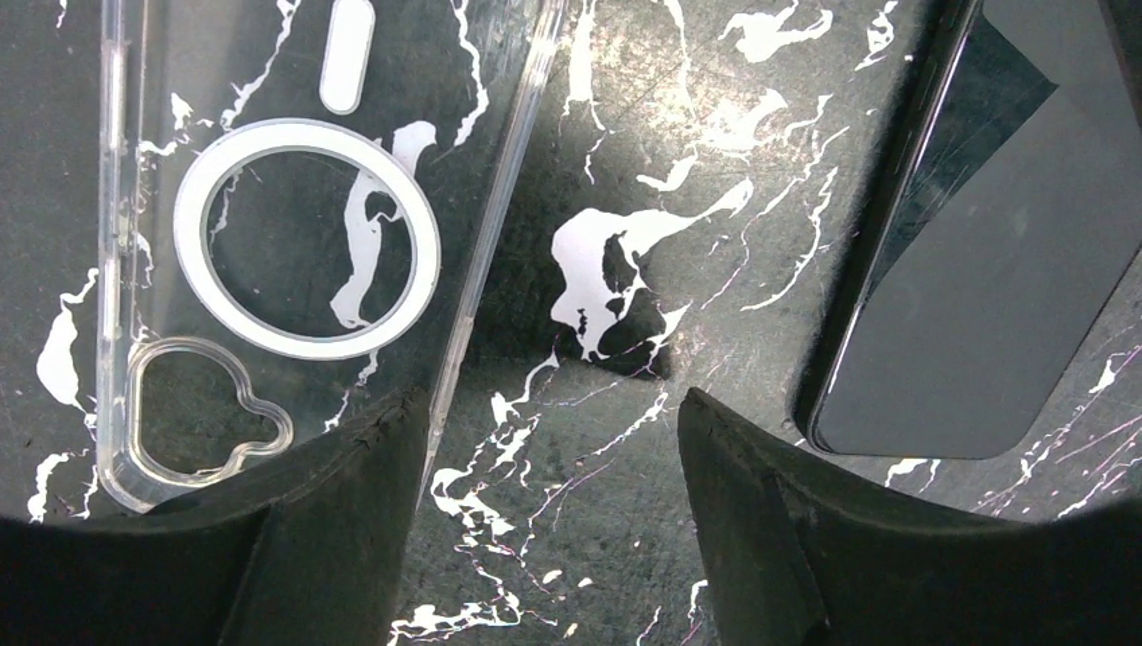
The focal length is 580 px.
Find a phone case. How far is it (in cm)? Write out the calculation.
Pixel: (319, 120)
Opposite edges: (101, 255), (490, 255)
Size in pixels = 490 - 101 = 389 px
Physical size ~ 8.5 cm
Distance = focal length * physical size / size in pixels = 580 * 8.5 / 389 = 12.7 cm
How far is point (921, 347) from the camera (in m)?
0.153
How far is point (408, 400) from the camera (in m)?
0.132
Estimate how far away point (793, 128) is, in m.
0.131
